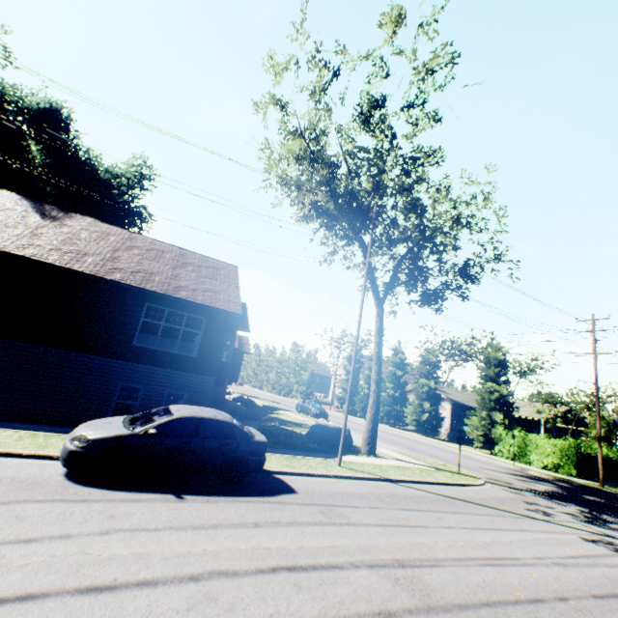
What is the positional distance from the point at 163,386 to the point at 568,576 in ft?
49.1

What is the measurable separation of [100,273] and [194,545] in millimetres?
13179

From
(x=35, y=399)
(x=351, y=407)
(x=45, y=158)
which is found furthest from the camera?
(x=351, y=407)

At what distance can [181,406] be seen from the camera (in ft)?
29.1

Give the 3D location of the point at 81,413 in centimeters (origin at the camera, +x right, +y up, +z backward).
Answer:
(-971, -447, -1320)

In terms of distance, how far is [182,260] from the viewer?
63.3 feet

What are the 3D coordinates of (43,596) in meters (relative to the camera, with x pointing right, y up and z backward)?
(-2.99, -3.24, -3.49)

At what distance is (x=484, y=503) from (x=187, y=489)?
33.6 ft

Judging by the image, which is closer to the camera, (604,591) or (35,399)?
(604,591)

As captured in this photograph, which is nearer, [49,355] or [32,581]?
[32,581]

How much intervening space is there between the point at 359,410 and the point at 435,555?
42569 mm

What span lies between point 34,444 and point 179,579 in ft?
22.1

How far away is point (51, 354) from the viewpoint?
13.1 metres

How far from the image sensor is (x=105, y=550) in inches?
176

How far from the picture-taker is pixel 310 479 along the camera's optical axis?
33.0 feet

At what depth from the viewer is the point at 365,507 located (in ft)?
27.4

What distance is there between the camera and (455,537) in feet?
24.4

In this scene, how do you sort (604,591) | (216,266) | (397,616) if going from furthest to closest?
(216,266) → (604,591) → (397,616)

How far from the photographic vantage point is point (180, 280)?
16.9 metres

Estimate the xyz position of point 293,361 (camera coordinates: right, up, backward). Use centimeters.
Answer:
(-384, -1268, -7444)

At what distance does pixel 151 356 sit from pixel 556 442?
29.4 meters

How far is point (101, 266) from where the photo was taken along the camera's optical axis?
14.8m

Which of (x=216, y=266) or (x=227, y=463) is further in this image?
(x=216, y=266)
